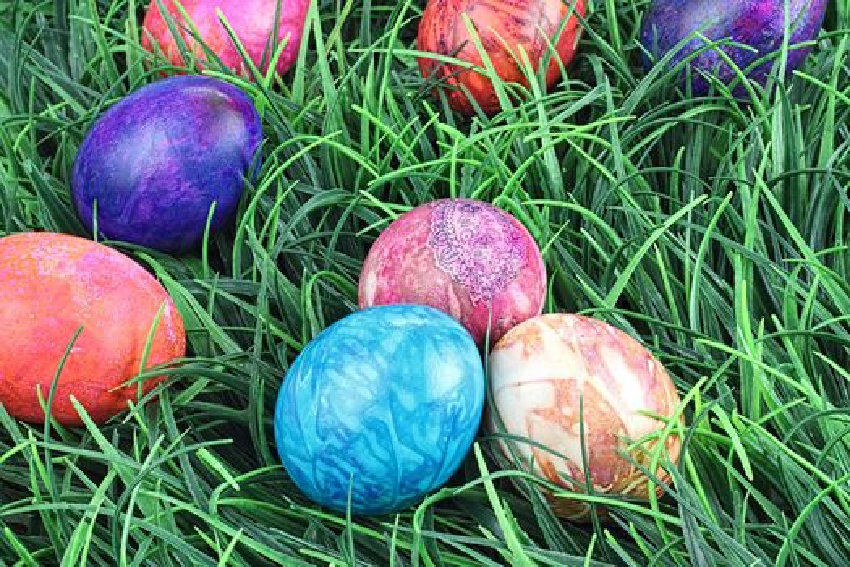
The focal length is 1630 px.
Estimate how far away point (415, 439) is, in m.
0.372
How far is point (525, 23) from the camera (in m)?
0.476
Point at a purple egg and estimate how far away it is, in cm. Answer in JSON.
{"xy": [167, 162], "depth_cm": 43.3}
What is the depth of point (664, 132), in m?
0.478
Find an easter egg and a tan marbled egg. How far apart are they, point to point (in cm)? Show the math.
Easter egg: pixel (381, 409), depth: about 37.0 cm
Tan marbled egg: pixel (573, 389), depth: about 37.8 cm
Gap across the image: about 4.5 cm
Depth gap = 37.8 - 37.0 = 0.8 cm
Distance = sqrt(gap across the image^2 + depth gap^2) = sqrt(4.5^2 + 0.8^2) = 4.6 cm
